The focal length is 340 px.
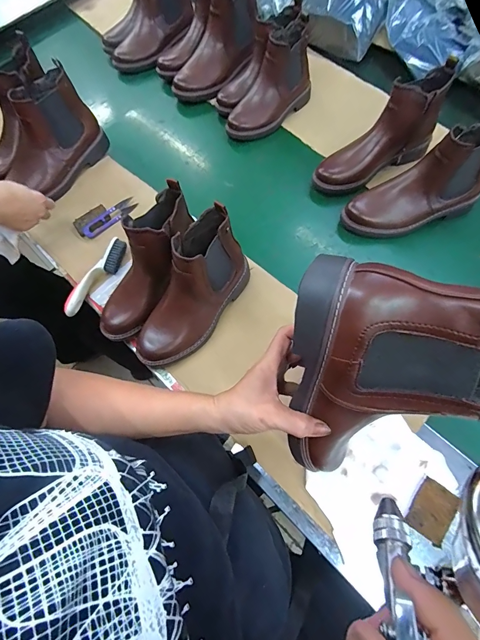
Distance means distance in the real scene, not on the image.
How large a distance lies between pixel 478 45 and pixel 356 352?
86.8 centimetres

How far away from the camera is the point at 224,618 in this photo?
256 mm

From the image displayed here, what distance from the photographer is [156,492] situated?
0.28 meters

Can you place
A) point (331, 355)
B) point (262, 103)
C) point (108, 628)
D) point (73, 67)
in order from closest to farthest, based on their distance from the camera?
point (108, 628), point (331, 355), point (262, 103), point (73, 67)

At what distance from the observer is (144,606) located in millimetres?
193

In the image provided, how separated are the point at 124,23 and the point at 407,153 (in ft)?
2.75

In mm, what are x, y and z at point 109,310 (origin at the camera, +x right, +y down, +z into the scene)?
(-221, -16, 577)

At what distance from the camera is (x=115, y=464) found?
238 mm

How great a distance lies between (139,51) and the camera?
0.91 meters

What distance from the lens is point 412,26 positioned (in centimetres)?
78.2

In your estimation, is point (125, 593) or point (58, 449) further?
point (58, 449)

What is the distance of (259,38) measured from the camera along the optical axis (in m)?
0.74

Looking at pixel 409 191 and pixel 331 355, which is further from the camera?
pixel 409 191

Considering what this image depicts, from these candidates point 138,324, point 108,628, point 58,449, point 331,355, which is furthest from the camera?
point 138,324

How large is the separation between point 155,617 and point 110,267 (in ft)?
1.77

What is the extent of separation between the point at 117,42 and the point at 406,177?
87.1cm

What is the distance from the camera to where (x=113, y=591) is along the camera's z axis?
0.619ft

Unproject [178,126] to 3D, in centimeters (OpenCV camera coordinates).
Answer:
(-15.1, -47.8, 83.6)

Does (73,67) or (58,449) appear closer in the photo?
(58,449)

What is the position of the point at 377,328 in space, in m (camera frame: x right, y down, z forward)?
(0.111, 0.007, 0.272)

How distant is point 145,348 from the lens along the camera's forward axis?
0.53 m

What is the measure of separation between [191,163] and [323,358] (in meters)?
0.65

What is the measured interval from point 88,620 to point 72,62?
144.2cm
